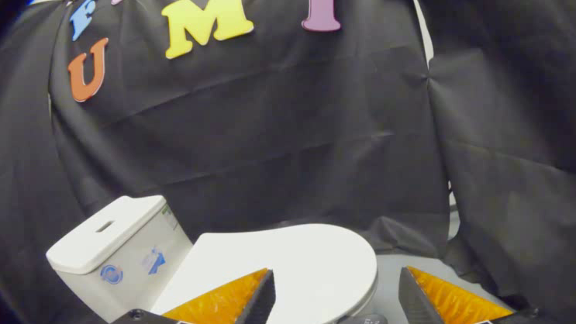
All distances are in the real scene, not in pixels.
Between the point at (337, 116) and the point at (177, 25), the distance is 91.8 centimetres.
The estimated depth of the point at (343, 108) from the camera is 101.6 centimetres.
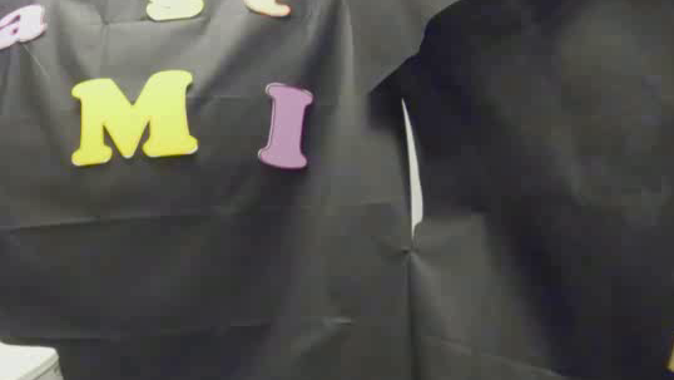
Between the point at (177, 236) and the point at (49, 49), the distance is 95.5 centimetres.
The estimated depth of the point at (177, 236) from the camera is 114.4 centimetres.
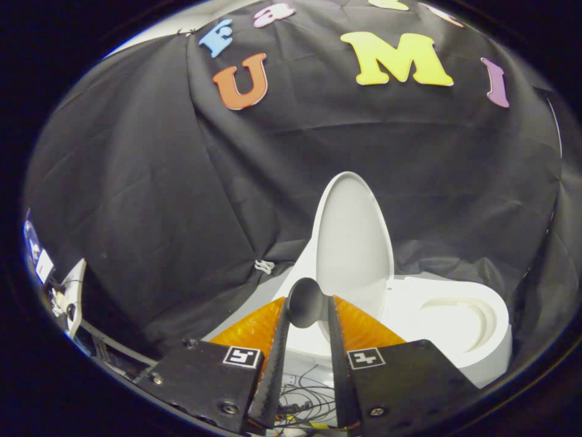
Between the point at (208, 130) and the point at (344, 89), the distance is 83.1 centimetres.
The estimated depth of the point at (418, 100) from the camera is 51.4 centimetres.
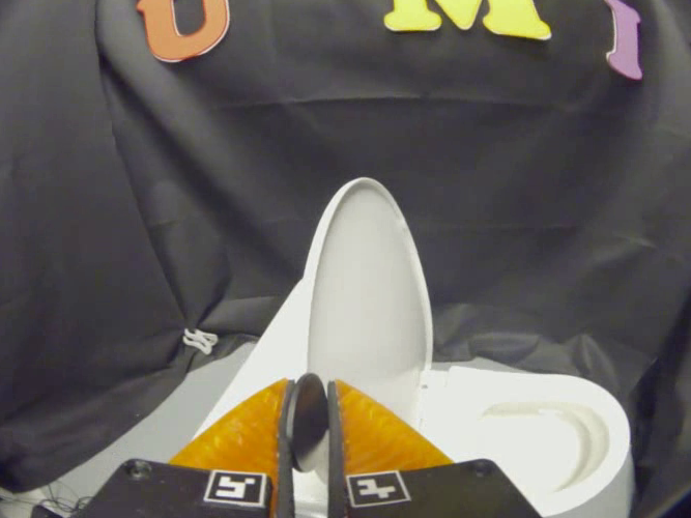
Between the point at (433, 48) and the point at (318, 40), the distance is 29.3 centimetres.
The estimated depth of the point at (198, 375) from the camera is 100.4 centimetres.
